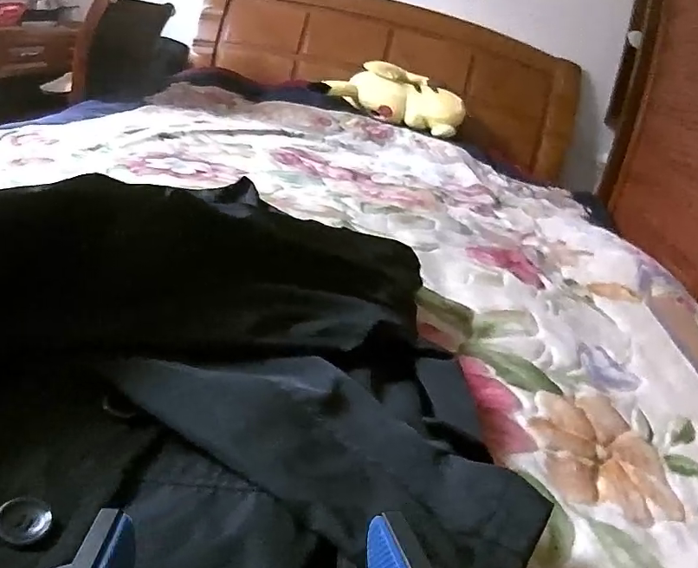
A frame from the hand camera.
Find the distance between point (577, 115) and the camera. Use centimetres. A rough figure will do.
Around 193 centimetres.
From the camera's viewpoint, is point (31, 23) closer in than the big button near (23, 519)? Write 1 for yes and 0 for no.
0
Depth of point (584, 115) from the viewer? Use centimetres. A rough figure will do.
Roughly 192 centimetres from the viewpoint.
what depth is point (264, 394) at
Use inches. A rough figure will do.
Looks like 10 inches.
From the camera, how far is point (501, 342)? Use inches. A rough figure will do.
Estimated at 20 inches.
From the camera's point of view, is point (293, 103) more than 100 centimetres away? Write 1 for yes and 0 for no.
1
